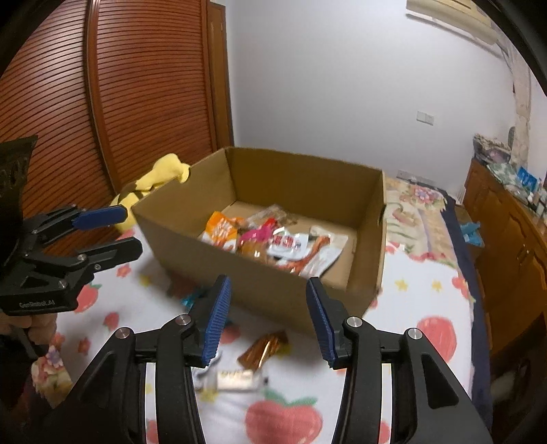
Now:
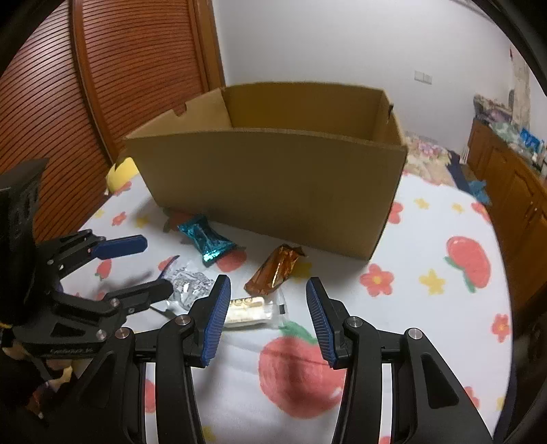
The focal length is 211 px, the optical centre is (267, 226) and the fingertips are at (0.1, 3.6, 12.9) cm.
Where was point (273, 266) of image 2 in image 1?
[261, 348]
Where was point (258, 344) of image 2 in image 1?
[245, 404]
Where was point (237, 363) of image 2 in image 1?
[227, 416]
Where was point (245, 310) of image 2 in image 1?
[236, 379]
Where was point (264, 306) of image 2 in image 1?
[252, 378]
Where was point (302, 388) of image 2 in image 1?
[278, 437]
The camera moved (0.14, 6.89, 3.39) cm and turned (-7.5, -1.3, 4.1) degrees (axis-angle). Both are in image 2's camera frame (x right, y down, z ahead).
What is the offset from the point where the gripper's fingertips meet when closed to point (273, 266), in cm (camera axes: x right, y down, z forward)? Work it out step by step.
Same point in image 1: (261, 348)
Lens distortion: too large to triangulate
Depth by eye ≈ 17.9 cm
Right of the camera = (x − centre x) × depth / focal length = (273 − 267) × 17.9 / 211 = 0.5 cm
Down from the camera = (y − centre y) × depth / focal length = (266 − 226) × 17.9 / 211 = 3.4 cm
From the fingertips = (right, down, depth) − fingertips = (0.5, 3.4, 17.9) − (0.1, 3.6, 12.9) = (0.4, -0.2, 5.0) cm
Between the fingers? no
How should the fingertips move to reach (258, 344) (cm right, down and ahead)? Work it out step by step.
Same point in image 1: (245, 404)
Lens distortion: too large to triangulate
Depth by eye ≈ 14.9 cm
Right of the camera ≈ -0.7 cm
Down from the camera ≈ 9.4 cm
From the fingertips = (right, down, depth) − fingertips = (-0.7, 9.4, 14.9) − (0.1, 3.6, 12.9) = (-0.8, 5.8, 2.0) cm
Between the fingers? no
